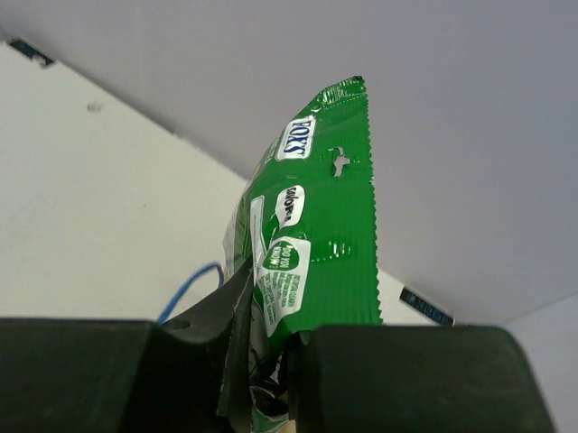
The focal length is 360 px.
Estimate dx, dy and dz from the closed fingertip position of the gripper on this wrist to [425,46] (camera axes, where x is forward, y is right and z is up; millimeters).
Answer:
(259, 165, 221)

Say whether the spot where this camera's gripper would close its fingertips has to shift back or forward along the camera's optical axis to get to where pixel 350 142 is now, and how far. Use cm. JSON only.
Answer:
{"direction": "back", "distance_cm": 2.0}

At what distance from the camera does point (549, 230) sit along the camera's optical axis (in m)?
0.475

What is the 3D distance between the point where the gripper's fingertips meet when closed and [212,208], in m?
0.531

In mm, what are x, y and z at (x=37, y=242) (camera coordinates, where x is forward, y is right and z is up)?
(545, -392, -32)

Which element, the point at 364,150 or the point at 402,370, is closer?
the point at 402,370

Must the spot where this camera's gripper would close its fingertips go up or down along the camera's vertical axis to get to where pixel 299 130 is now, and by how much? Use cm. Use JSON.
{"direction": "up", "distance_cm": 5.5}

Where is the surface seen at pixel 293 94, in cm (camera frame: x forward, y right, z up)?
(54.1, 0.6, 19.5)

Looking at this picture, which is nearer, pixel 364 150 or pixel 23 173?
pixel 364 150

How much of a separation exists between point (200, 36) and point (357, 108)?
507 millimetres

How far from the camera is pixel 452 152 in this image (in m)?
0.474

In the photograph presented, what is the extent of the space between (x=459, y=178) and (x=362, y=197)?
1.463 feet

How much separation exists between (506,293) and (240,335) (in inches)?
24.75

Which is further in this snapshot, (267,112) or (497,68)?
(267,112)

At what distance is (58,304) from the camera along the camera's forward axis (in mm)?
504

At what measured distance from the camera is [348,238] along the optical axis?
0.094 metres

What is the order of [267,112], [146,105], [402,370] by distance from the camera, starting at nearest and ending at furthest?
[402,370], [267,112], [146,105]

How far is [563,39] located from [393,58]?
16.8 centimetres

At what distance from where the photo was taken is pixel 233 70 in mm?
567

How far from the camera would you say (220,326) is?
73mm

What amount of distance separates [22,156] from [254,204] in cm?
68.2

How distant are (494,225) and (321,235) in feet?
1.666

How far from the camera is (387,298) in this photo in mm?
654

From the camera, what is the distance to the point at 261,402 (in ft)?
0.312

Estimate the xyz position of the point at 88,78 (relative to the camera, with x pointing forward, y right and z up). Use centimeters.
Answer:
(76.8, -44.2, 31.6)

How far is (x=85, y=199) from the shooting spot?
0.605 m

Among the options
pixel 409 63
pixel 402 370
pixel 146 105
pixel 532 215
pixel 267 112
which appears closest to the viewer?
pixel 402 370
